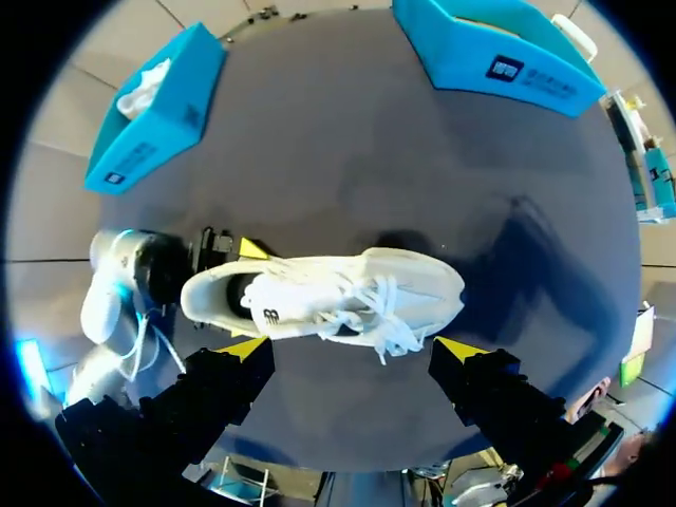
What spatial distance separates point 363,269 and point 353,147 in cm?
17.4

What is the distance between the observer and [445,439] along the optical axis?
0.849 feet

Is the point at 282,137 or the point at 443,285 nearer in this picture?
the point at 443,285

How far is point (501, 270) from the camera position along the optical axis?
0.25 meters

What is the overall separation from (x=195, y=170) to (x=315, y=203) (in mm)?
240

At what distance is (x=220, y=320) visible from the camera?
0.633 ft

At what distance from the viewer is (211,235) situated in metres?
0.24

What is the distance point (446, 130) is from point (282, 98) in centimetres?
25.7

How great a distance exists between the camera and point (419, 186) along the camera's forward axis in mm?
260

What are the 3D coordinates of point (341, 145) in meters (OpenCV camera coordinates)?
(-0.015, -0.152, 0.268)

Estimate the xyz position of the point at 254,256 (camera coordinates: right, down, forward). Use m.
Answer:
(-0.116, -0.004, 0.241)

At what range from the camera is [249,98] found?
0.924 feet

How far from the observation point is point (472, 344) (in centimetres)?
25.5

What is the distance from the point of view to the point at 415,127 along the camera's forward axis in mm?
258

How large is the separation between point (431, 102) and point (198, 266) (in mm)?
392

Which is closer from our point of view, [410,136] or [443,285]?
[443,285]

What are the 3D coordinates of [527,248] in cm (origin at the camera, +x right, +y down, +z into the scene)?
(24.8, -1.6, 24.6)

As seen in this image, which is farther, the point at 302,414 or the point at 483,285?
the point at 302,414

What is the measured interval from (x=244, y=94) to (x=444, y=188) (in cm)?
37.6

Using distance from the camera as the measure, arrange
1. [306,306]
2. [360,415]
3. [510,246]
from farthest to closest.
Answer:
[360,415]
[510,246]
[306,306]

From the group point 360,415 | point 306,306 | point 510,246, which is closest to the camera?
point 306,306

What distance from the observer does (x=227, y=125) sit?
0.28 m

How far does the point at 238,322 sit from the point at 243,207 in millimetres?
162
